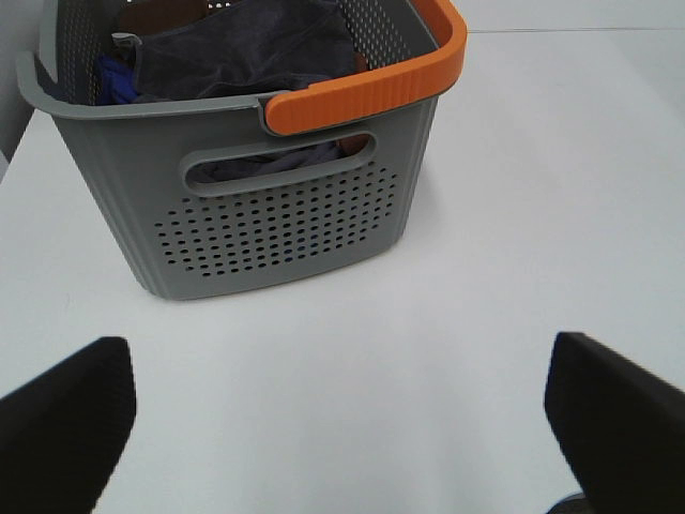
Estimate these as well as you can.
Point to a bright blue cloth. Answer not visible if you can't see it. Answer: (110, 78)
Where in the image do you see the grey perforated basket, and how far from the camera (in cm)? Answer not visible if you can't see it. Answer: (279, 214), 35.8 centimeters
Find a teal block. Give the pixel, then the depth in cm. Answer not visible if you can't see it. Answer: not visible
Tell me how far it is between the surface at (565, 217) and the surface at (556, 306). Use cm. Reply in plain English. Answer: I'd say 10.4 centimeters.
